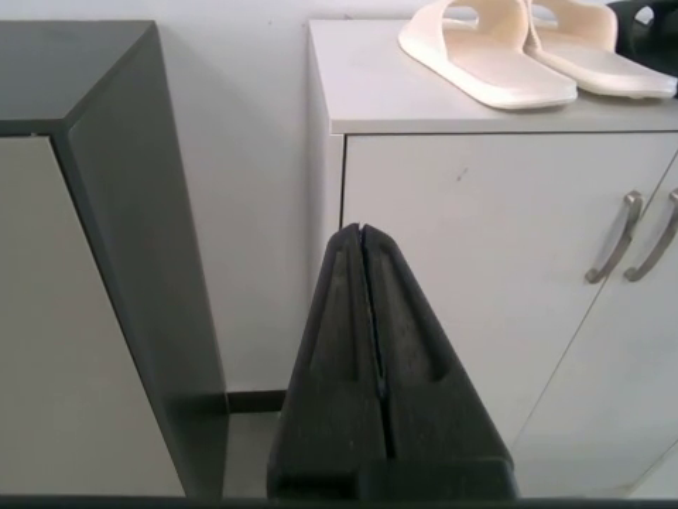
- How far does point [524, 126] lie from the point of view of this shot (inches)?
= 13.6
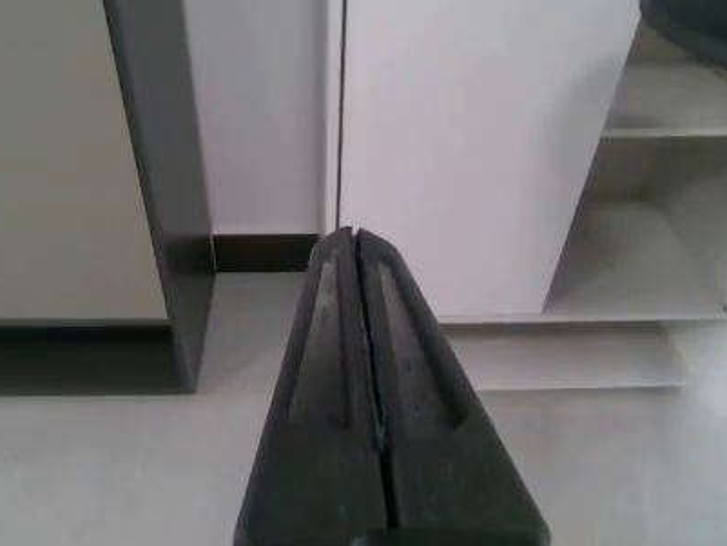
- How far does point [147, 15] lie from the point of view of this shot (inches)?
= 22.8
